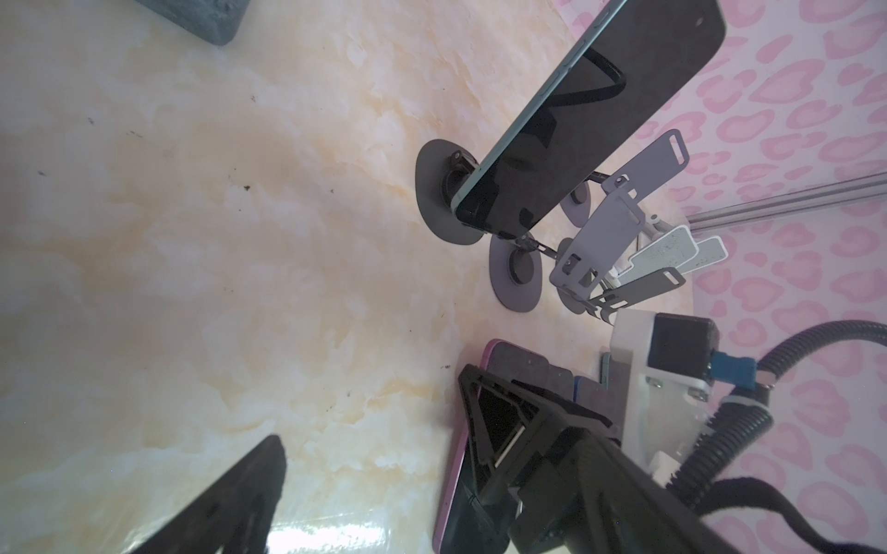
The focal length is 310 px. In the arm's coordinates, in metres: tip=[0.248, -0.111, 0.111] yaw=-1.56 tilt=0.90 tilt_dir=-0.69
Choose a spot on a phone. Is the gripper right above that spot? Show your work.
Phone: at (648, 43)
Where the gripper would land: (310, 401)
Offset right in the image ≈ 0.091 m
Offset up in the image ≈ 0.156 m
Image right, in the arm's axes = (cos(yaw), sin(yaw)) = (cos(-1.56), sin(-1.56)) = (0.011, -1.000)
Image up, in the arm's axes = (-sin(yaw), cos(yaw)) = (1.000, 0.011)
Move = offset right * image right + offset up * image up = 0.091 * (0.011, -1.000) + 0.156 * (1.000, 0.011) = (0.157, -0.089) m
Target = tip + move = (0.248, -0.111) + (0.157, -0.089) = (0.405, -0.200) m
Distance to move = sqrt(0.157^2 + (-0.089)^2) = 0.180 m
Lined up (within 0.02 m)? 0.180 >= 0.02, so no
